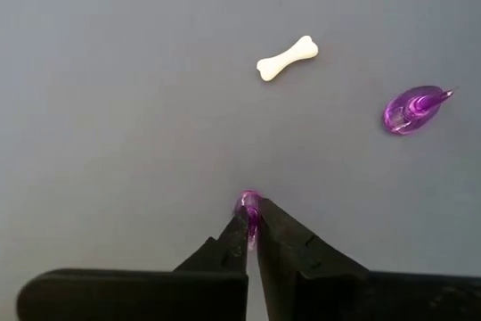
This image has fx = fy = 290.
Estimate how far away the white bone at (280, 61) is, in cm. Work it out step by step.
Real size ≈ 2.5 cm
Endpoints: (259, 73), (315, 43)
Size in pixels = √((315 - 259)² + (73 - 43)²) = 64 px
Distance = focal length × real size / size in pixels = 290 × 2.5 / 64 = 11.3 cm
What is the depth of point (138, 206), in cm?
12.9
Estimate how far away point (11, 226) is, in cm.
13.8
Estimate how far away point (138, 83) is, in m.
0.132
